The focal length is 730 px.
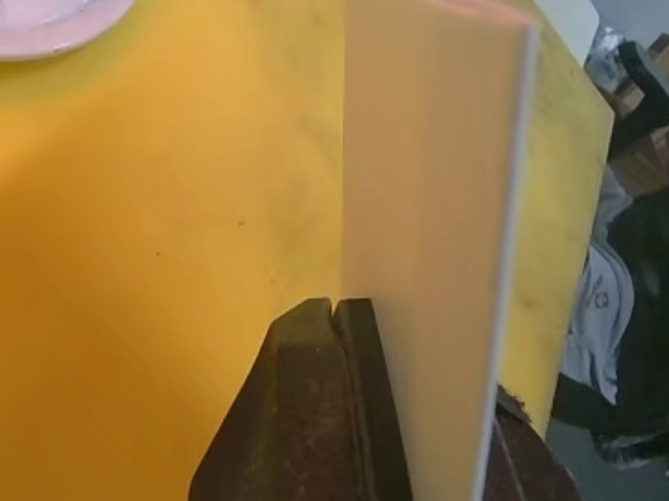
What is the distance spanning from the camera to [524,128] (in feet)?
0.162

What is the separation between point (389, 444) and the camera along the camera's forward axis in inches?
2.46

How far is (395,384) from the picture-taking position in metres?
0.065

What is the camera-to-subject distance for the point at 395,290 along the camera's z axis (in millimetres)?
65

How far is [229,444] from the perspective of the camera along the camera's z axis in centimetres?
6.6

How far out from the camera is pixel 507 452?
0.066 metres

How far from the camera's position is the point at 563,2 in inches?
34.44

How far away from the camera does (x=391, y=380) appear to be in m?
0.066

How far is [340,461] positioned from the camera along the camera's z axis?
61 millimetres
